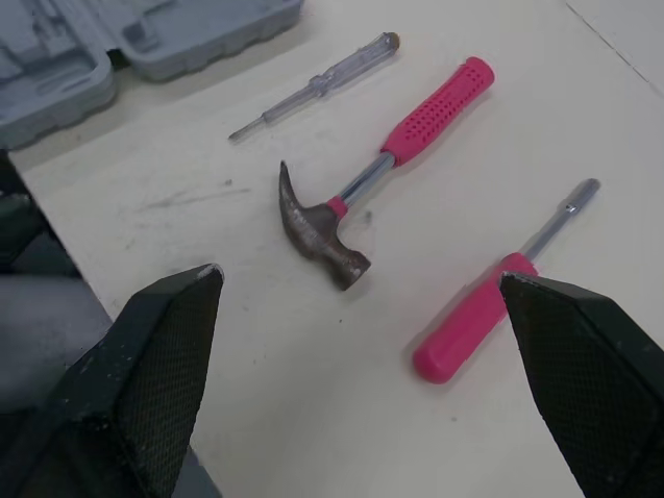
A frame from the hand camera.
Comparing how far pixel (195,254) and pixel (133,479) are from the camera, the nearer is pixel (133,479).
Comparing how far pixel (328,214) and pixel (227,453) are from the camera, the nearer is pixel (227,453).
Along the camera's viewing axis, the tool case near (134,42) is 9.1 inches out.
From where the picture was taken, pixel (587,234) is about 9.5 inches away.
